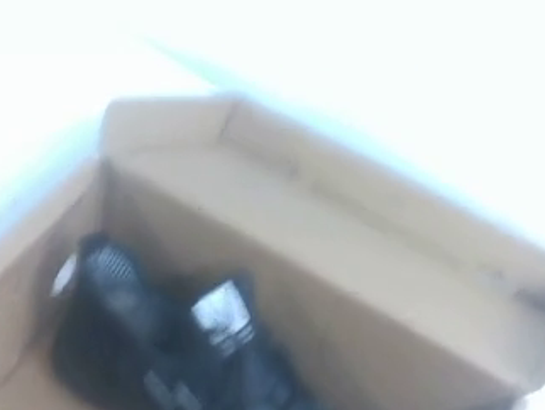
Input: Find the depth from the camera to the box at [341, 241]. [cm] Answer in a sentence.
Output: The z-distance from the camera to the box at [341, 241] is 72.5 cm.
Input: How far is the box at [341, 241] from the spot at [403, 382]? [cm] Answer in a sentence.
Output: As the crow flies, the box at [341, 241] to the spot at [403, 382] is 11.4 cm.
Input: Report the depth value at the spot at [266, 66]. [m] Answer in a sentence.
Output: From the lens, the spot at [266, 66] is about 0.908 m away.
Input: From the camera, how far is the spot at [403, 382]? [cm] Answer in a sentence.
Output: The estimated depth of the spot at [403, 382] from the camera is 66.4 cm.
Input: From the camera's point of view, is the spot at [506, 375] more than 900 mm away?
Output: no
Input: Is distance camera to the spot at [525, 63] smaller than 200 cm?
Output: yes
